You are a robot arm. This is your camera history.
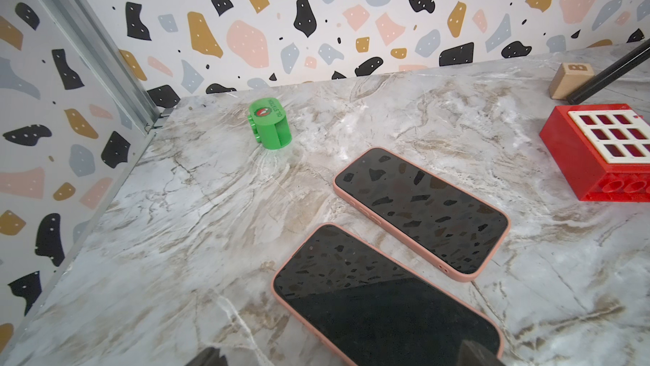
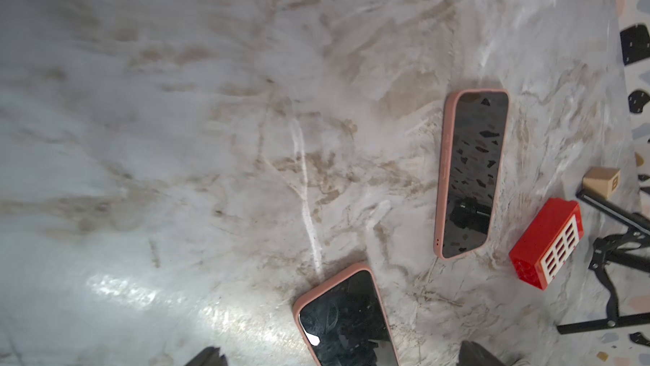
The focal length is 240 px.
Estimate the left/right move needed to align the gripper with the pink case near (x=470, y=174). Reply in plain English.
Should be 12.3 centimetres right.
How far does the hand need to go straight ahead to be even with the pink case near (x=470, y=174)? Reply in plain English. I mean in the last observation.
The pink case near (x=470, y=174) is 16.3 centimetres ahead.
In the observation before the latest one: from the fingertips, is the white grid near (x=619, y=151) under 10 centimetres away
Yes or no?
No.
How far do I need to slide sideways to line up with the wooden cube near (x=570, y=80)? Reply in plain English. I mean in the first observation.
27.8 centimetres right or so.
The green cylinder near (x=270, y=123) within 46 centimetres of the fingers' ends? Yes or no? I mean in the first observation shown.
Yes.
